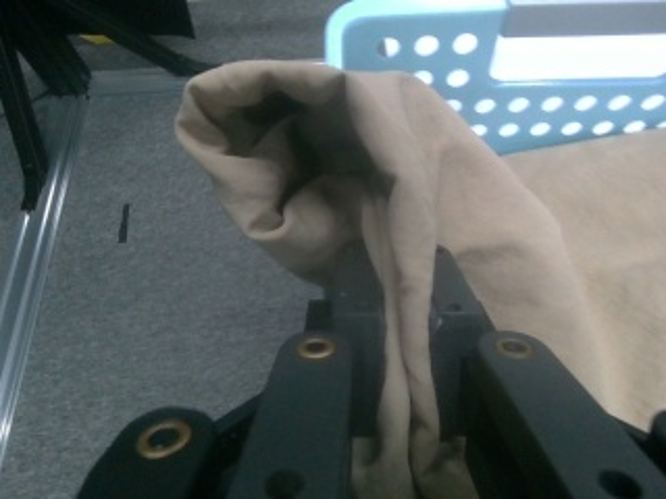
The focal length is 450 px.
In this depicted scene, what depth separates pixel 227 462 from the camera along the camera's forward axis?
65 mm

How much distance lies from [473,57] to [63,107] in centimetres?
121.6

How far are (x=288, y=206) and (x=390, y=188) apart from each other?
0.03m

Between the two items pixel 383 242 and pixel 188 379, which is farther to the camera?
pixel 188 379

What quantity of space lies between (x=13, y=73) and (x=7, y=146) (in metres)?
0.21

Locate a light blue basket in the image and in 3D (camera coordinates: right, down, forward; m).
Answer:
(573, 71), at (0.101, -0.075, 0.185)

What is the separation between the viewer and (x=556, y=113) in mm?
202

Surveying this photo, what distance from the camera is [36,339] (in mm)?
860

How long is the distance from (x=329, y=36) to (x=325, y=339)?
12.8cm

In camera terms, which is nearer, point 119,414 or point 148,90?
point 119,414

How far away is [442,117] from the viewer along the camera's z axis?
5.18 inches

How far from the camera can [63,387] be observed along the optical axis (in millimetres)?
819

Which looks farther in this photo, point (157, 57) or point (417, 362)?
point (157, 57)

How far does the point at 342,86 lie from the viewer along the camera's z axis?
0.295ft

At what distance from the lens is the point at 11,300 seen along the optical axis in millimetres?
896

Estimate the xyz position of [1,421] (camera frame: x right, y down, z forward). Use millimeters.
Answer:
(-578, 299, 798)

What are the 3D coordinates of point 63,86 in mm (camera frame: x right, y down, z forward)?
(-659, -401, 1117)

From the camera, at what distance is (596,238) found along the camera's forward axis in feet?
0.65
